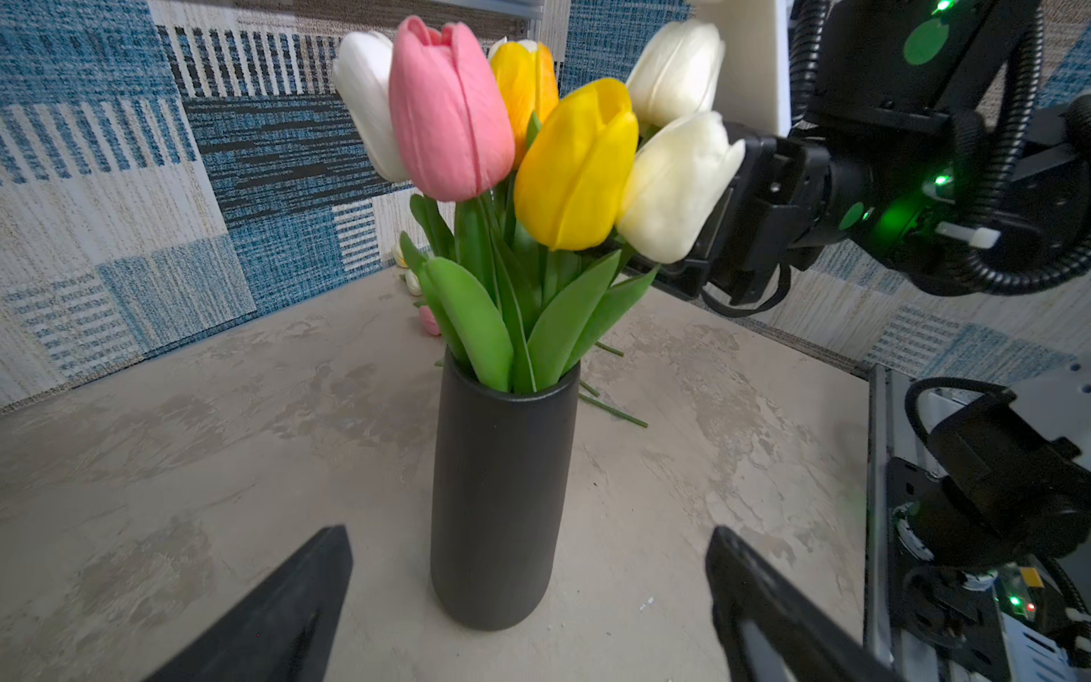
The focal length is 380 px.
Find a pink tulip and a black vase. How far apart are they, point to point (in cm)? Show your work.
Pink tulip: at (449, 115), depth ≈ 10.7 cm
Black vase: at (502, 434), depth ≈ 17.7 cm
Difference in the image plane ≈ 10.2 cm
Depth difference = 17.7 - 10.7 = 7.0 cm
Distance = sqrt(difference in the image plane^2 + depth difference^2) = sqrt(10.2^2 + 7.0^2) = 12.4 cm
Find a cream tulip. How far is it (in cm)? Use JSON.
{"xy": [687, 164], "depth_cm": 12.6}
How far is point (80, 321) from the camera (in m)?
0.42
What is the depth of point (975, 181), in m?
0.18
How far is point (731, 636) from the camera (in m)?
0.09
